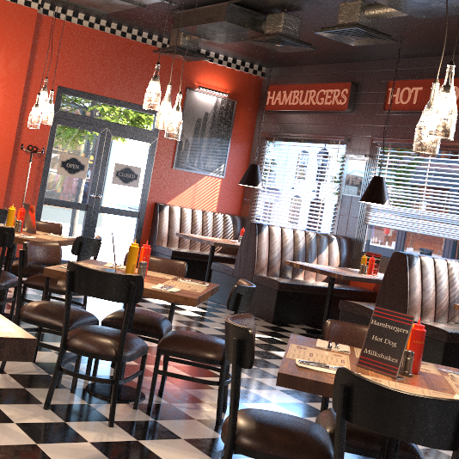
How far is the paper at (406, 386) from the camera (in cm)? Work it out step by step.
Edge pixels: (361, 373), (449, 398)
Real size: about 34.7 cm
Apparent size = sqrt((449 - 361)^2 + (398 - 373)^2) = 91 px
Focal length: about 760 px
Distance from the camera = focal length * real size / apparent size = 760 * 34.7 / 91 = 289.8 cm
